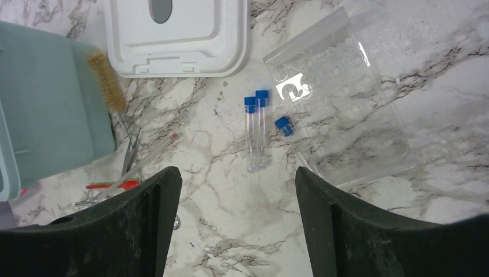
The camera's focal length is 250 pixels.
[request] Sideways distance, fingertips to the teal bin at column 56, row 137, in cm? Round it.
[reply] 23 cm left
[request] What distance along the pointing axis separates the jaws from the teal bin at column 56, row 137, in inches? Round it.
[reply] 5 in
